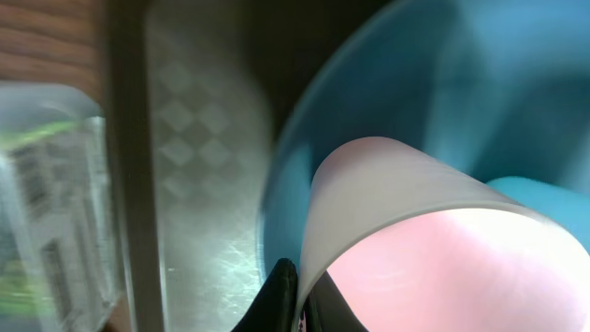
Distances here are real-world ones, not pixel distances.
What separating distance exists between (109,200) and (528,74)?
202mm

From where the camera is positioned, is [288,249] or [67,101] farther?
[288,249]

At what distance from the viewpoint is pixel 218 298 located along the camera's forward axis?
176 millimetres

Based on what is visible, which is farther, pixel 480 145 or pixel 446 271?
pixel 480 145

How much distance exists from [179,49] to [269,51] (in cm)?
3.9

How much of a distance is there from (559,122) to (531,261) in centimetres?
9.4

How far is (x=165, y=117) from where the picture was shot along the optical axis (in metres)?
0.141

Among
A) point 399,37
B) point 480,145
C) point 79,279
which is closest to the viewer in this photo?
point 79,279

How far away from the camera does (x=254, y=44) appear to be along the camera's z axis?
0.437ft

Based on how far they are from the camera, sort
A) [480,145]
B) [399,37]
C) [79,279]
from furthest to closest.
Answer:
[480,145], [399,37], [79,279]

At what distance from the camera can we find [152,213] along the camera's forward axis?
15.5 centimetres

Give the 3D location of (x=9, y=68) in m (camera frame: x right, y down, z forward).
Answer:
(-0.123, -0.042, 0.130)

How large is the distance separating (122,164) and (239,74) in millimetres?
70

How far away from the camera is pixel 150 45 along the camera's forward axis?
130 millimetres

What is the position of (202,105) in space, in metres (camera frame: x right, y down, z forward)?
(-0.043, -0.028, 0.140)

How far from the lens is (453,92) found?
0.144 meters

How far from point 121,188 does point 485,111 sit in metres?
0.180

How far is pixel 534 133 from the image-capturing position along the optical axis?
0.502 ft

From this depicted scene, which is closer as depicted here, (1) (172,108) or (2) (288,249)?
(1) (172,108)

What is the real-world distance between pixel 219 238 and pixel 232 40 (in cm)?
10.0

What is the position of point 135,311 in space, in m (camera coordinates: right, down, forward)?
(-0.092, 0.084, 0.172)

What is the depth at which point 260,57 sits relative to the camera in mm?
135

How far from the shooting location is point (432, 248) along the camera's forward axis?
13.0 cm
